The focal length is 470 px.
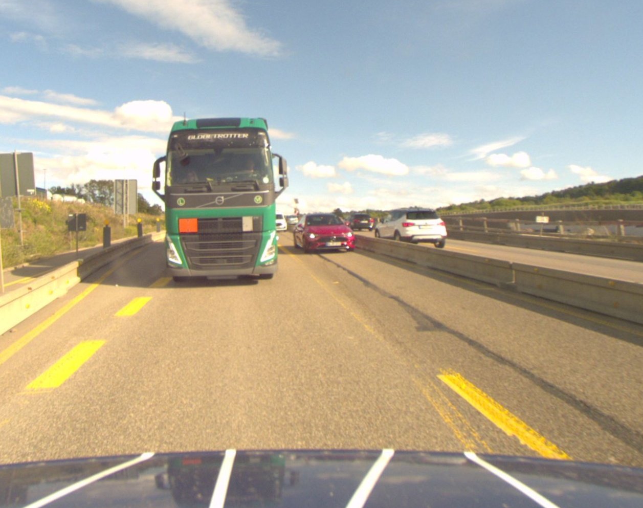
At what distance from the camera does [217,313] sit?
7717 millimetres

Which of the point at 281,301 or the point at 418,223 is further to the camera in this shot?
the point at 418,223

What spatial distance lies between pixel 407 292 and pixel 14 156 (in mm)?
14287

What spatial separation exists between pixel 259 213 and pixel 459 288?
14.2 ft

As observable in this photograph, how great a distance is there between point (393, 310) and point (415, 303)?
695mm

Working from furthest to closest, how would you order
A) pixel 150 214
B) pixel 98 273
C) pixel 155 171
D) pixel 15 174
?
1. pixel 150 214
2. pixel 15 174
3. pixel 98 273
4. pixel 155 171

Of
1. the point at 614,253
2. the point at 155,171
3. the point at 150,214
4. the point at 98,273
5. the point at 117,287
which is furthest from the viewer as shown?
the point at 150,214

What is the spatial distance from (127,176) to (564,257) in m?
31.9

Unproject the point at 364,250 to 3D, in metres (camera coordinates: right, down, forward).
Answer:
(1.46, -0.15, 18.71)

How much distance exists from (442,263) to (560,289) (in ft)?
13.4

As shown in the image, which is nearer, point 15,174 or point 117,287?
point 117,287

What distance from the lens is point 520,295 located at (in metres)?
8.82

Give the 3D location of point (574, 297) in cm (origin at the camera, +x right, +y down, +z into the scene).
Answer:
(353, 58, 767)

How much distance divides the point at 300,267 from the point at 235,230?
4061 mm

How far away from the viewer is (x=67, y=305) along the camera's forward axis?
8.18 metres

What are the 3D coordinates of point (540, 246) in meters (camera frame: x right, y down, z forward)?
(8.61, -0.42, 21.18)

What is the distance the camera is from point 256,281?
1126cm

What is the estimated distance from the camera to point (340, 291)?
9.89m

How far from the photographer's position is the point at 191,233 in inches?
364

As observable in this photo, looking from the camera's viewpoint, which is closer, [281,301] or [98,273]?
[281,301]

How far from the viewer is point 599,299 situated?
7256 mm

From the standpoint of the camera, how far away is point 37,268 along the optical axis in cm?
1392

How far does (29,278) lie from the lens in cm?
1164
